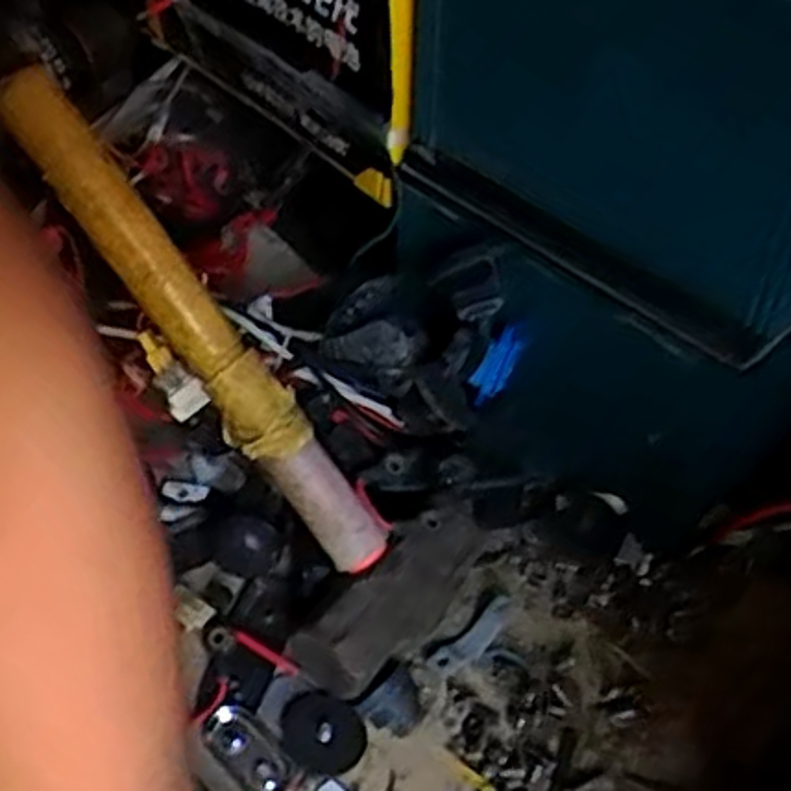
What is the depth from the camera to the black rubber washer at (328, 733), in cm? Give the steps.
Edge pixels: (321, 690), (321, 775)
True span across the view ≈ 4.1 cm
Span in pixels = 775 - 690 = 85 px
Focal length ≈ 1060 px
Depth = focal length × true span / span in pixels = 1060 × 4.1 / 85 = 51.1 cm
